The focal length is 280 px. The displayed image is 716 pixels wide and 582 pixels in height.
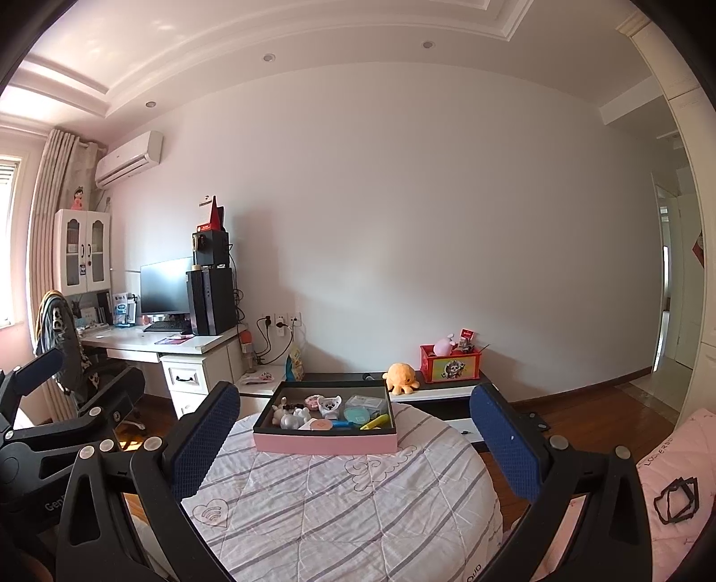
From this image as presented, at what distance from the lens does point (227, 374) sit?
140.1cm

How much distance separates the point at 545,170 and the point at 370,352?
6.009ft

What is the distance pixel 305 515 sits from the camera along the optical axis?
322 millimetres

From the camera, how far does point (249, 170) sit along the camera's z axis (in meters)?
1.592

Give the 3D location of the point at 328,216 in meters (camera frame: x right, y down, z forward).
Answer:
(-0.147, -0.545, 1.603)

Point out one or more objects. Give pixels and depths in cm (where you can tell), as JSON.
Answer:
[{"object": "low cabinet", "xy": [439, 394], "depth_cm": 132.9}, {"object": "round table", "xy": [339, 514], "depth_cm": 32.5}, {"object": "clear box", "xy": [367, 403]}]

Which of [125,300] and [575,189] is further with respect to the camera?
[125,300]

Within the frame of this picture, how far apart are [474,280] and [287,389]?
4.400ft

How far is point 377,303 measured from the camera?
5.394ft

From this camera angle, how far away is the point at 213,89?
58.02 inches

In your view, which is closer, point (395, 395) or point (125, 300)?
point (395, 395)

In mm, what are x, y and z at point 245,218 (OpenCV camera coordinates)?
(-697, -573, 1628)

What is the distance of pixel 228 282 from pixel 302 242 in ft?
1.672

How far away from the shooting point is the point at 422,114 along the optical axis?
1485 millimetres

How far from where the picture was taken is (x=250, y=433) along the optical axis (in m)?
0.542

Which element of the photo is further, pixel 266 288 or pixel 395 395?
pixel 266 288

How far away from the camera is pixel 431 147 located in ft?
4.967

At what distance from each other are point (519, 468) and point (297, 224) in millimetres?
1692
